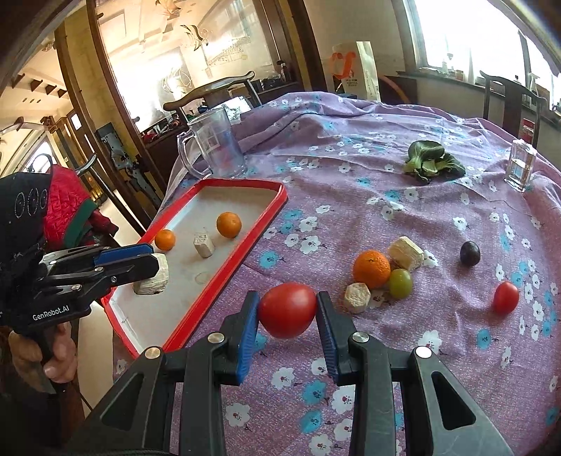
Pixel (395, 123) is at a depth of 45.0 centimetres.
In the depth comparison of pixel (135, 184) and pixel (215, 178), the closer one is pixel (215, 178).
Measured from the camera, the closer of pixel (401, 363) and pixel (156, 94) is pixel (401, 363).
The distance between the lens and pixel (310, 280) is 22.0 centimetres.
